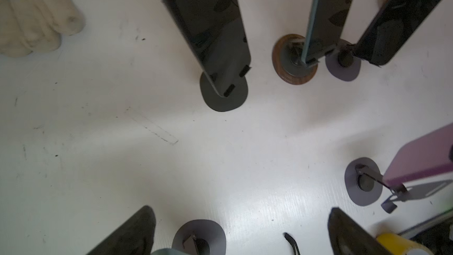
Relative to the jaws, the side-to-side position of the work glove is 29.6 cm to the left.
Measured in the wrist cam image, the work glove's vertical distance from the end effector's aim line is 9.9 cm up.
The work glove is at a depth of 25.2 cm.
